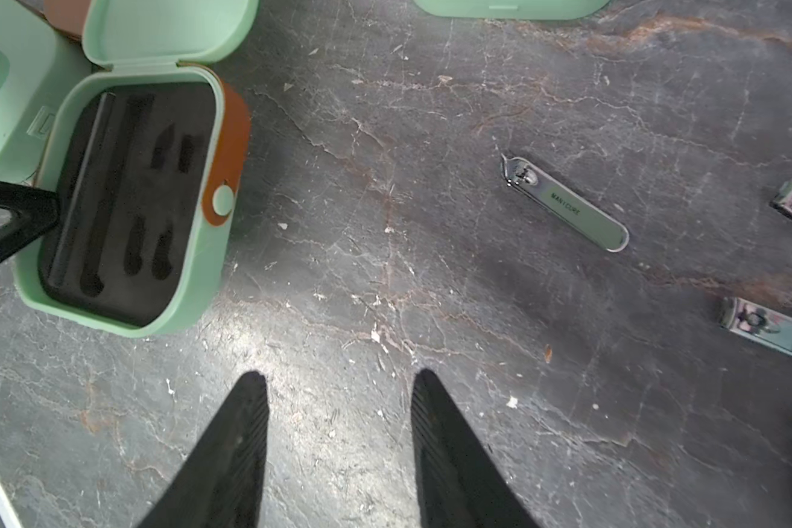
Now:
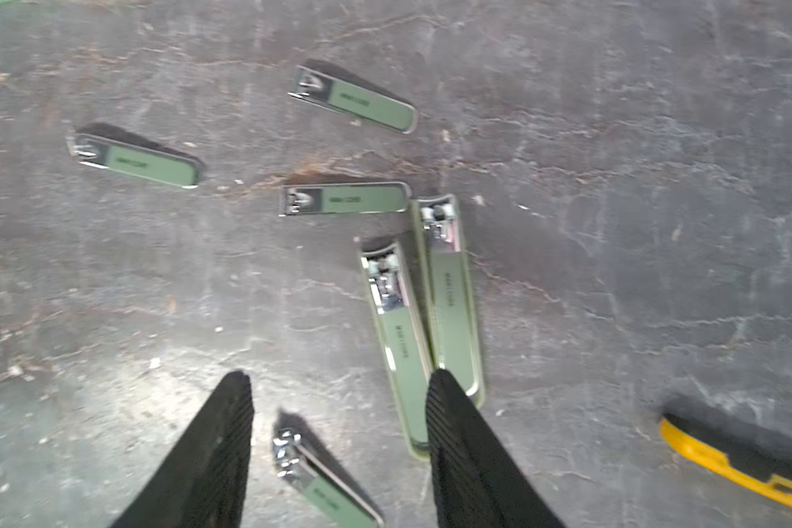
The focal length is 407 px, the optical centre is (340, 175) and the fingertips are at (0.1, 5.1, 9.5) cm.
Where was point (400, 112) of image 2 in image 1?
out of view
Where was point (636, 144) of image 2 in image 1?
out of view
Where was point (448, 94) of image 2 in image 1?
out of view
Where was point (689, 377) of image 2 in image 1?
out of view
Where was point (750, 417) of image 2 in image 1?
out of view
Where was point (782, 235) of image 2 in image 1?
out of view
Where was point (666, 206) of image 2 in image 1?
out of view
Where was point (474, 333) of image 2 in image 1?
out of view
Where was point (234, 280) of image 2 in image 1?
[629, 365]
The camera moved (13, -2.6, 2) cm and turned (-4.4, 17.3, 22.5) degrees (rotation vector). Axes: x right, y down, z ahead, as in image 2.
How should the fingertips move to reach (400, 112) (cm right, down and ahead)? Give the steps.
In image 1: out of view, so can't triangulate
Depth: about 18.5 cm
Right of the camera: about 2.8 cm
Down from the camera: about -2.7 cm
From the fingertips = (right, down, depth) - fingertips = (2.8, -2.7, 18.5) - (0.1, 5.1, 9.5) = (2.7, -7.8, 9.0) cm
Between the fingers? no
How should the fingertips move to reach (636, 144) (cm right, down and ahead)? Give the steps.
In image 1: out of view, so can't triangulate
Depth: about 18.4 cm
Right of the camera = (x - centre x) * depth / focal length = (636 - 340) * 18.4 / 407 = 13.4 cm
Down from the camera = (y - centre y) * depth / focal length = (144 - 175) * 18.4 / 407 = -1.4 cm
From the fingertips = (right, down, depth) - fingertips = (13.4, -1.4, 18.4) - (0.1, 5.1, 9.5) = (13.3, -6.5, 8.9) cm
Between the fingers? no
